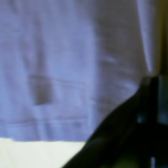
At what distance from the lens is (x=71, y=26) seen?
161mm

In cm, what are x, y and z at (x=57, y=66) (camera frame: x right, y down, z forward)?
(-1.7, -1.3, 18.6)

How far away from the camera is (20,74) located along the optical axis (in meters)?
0.227

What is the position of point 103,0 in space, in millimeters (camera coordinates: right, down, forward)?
(12, -48, 135)

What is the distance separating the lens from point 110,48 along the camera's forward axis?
0.471 ft

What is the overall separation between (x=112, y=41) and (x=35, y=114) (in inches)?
4.87

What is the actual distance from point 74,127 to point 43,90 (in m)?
0.040

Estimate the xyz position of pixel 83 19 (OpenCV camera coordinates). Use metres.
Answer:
(0.001, -0.040, 0.151)

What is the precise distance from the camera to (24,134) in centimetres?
26.5

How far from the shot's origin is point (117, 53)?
0.141 metres

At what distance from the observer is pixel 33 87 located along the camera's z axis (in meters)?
0.219

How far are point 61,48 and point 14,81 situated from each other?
81 millimetres

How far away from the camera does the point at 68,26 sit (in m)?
0.163

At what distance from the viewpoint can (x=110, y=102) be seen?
0.160 m

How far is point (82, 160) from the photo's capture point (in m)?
0.072
